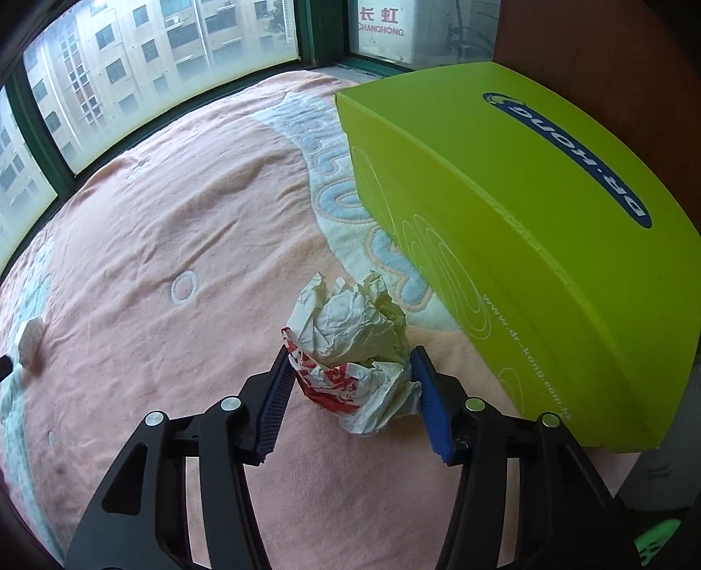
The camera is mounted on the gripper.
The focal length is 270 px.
**Does the spot at (474, 147) appear deeper in the image than the spot at (362, 134)?**
Nope.

**From the camera, how far is the spot at (494, 219)? In millimeters, please.**
74

**What's the range from the camera to the spot at (520, 145)? In millimeters, please.**
81

**Find the depth of the spot at (311, 88). In millimeters, please.**
343

**The spot at (243, 368): less than 80 mm from camera?**
Nope.

**Checking: how far is the spot at (270, 506) from my camera right now? In millimeters, please.**
95

**how far is it the spot at (270, 506) to the spot at (494, 219)
In millimeters, please.**
156

